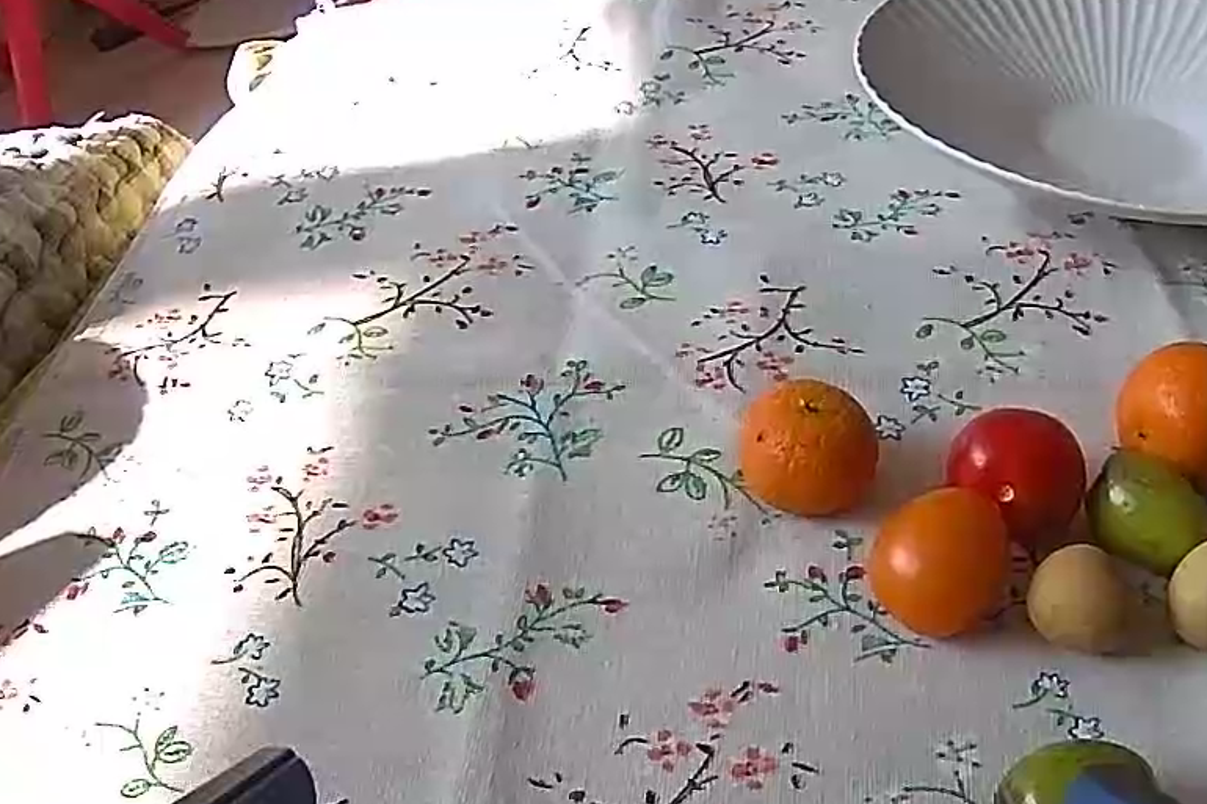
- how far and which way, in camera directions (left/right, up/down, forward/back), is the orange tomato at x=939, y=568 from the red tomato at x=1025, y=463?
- 1.0 inches left, 1.0 inches down, 0.6 inches back
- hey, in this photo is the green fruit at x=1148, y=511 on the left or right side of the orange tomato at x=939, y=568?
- Right
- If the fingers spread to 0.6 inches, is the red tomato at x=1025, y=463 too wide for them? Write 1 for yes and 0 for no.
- 1
